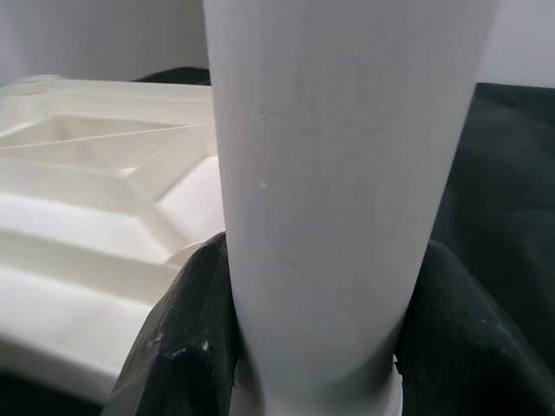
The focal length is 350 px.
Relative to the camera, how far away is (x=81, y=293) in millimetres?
184

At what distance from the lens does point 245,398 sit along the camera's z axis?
0.244 feet

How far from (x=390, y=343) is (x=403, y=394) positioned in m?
0.01

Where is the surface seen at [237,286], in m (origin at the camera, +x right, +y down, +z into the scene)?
(-0.007, 0.015, 0.064)

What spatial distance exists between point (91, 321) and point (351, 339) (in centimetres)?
14.9

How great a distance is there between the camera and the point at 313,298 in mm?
57

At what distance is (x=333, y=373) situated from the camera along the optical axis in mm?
64

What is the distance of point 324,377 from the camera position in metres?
0.07

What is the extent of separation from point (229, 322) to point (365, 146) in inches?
1.56

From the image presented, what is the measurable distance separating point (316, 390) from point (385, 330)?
1.8 cm

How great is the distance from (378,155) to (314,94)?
13mm

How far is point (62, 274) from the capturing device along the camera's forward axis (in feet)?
0.64

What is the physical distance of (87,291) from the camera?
18.6 cm

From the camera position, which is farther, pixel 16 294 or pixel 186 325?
pixel 16 294

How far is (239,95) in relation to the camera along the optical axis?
53 mm

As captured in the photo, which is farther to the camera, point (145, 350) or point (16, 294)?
point (16, 294)

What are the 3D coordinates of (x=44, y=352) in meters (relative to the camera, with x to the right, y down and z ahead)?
(-0.100, 0.064, 0.151)

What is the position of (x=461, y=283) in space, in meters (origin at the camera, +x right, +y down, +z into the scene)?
(0.032, 0.014, 0.061)

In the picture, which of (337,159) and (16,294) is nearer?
(337,159)

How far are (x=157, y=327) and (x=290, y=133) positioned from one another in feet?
0.13

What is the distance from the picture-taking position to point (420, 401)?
6.4cm
